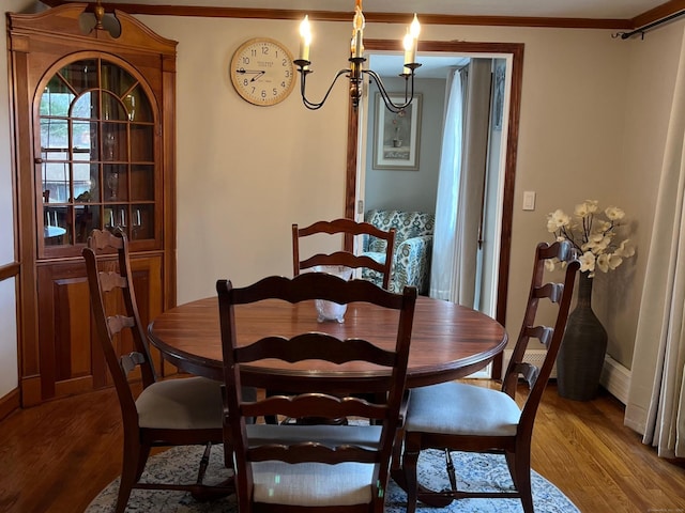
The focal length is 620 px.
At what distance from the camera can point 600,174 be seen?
374cm

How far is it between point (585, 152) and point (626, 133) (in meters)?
0.25

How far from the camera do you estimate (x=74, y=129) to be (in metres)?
3.26

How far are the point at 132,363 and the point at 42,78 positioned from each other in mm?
1734

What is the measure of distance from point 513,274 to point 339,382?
2332 mm

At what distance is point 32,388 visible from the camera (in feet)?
10.5

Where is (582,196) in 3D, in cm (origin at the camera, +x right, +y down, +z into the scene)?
(144, -36, 375)

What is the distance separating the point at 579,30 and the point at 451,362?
262 centimetres

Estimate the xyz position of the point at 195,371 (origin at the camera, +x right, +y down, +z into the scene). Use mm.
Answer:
(-433, 339, 1839)

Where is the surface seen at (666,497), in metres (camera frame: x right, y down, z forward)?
(1.30, 0.97, 2.52)

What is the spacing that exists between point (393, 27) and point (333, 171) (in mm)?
894

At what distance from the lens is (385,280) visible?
9.46 feet

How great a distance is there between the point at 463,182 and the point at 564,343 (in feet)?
4.93

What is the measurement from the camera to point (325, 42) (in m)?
3.59

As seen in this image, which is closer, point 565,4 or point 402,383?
point 402,383

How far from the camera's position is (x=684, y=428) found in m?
2.74

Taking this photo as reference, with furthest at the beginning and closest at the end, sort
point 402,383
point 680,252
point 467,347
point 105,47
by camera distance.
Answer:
point 105,47, point 680,252, point 467,347, point 402,383

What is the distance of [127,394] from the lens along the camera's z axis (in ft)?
6.67

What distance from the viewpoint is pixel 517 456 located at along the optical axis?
2.08 metres

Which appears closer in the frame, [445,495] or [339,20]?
[445,495]

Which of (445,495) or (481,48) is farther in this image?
(481,48)

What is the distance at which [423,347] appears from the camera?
1977 millimetres

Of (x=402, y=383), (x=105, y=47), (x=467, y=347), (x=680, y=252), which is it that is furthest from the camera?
(x=105, y=47)
